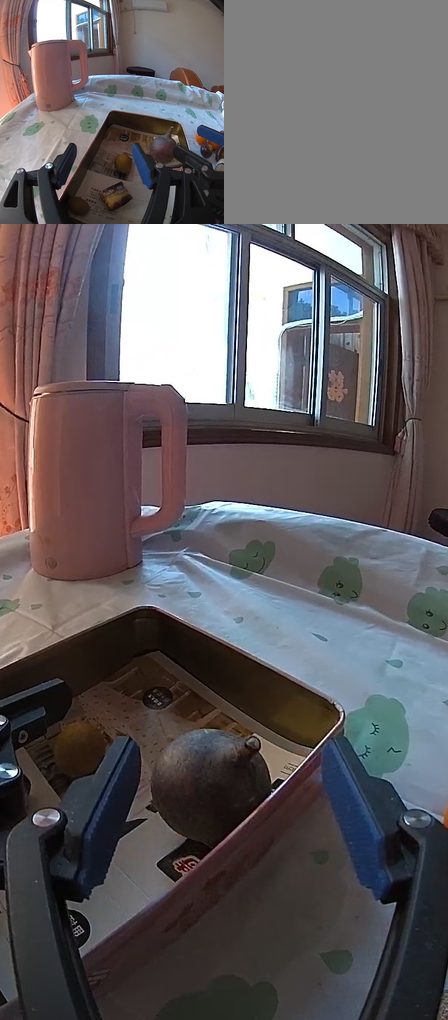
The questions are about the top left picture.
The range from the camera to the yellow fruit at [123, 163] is 5.3 inches.
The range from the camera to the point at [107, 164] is 6.0 inches.
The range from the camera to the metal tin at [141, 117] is 7.8 inches.
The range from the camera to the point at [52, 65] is 9.3 inches.
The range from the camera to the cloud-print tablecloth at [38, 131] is 8.2 inches.
